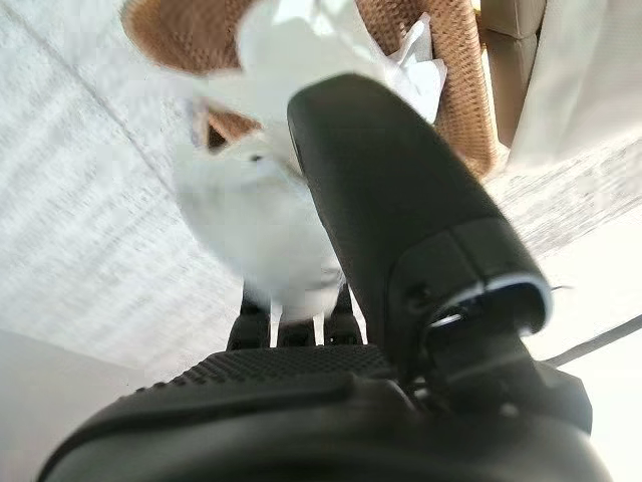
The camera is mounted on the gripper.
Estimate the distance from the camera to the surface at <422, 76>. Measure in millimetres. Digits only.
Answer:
448
